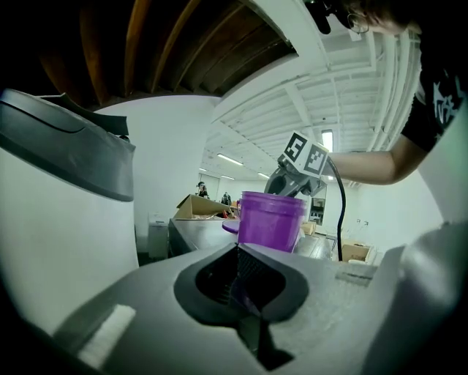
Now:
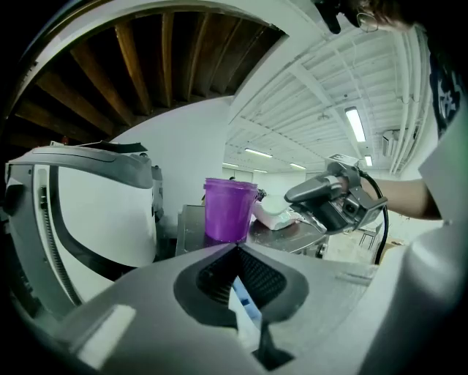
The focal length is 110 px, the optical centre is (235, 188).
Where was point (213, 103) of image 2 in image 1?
[199, 101]
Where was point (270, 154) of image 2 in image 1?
[241, 162]
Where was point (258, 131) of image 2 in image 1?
[234, 138]
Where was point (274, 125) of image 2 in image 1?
[251, 135]
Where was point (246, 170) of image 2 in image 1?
[213, 175]
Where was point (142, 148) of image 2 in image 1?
[125, 127]
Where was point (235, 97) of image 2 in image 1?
[223, 100]
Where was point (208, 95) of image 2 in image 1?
[196, 91]
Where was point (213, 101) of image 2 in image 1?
[198, 98]
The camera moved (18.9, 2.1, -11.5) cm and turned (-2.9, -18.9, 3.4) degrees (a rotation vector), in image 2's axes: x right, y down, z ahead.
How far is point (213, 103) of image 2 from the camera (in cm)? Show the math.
Same point in image 1: (199, 101)
Lens distortion: too large to triangulate
Estimated depth: about 147.9 cm
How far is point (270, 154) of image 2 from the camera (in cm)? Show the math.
Same point in image 1: (241, 162)
Lens distortion: small
Without the rotation = (241, 162) rotated by (2.9, 18.9, -3.4) degrees = (278, 152)
Parallax in x = 278 - 270 = 8 px, too small to triangulate
Estimated depth: about 433.6 cm
